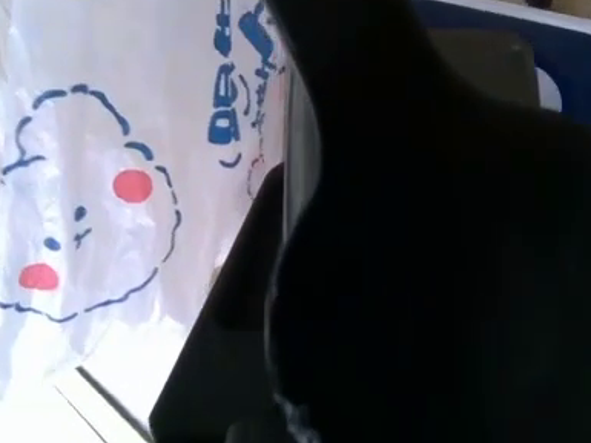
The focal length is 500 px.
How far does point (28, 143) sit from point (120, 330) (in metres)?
0.098

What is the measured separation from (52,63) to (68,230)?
2.30 inches

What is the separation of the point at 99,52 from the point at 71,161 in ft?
0.124

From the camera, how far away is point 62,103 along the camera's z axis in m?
0.167

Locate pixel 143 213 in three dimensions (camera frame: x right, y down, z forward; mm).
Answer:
(-60, -3, 206)

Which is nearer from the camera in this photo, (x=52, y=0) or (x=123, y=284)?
(x=52, y=0)

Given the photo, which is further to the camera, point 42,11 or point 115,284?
point 115,284

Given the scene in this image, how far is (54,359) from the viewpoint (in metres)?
0.219

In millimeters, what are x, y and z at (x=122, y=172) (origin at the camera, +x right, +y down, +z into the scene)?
(-64, -19, 192)

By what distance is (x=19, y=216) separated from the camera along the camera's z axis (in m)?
0.175

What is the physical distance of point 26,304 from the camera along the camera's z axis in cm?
19.5

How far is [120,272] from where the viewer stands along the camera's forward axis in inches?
8.37

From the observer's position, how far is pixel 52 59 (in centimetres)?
16.1

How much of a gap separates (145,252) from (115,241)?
0.049 ft

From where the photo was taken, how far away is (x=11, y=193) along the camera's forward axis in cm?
17.1

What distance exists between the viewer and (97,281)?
206mm
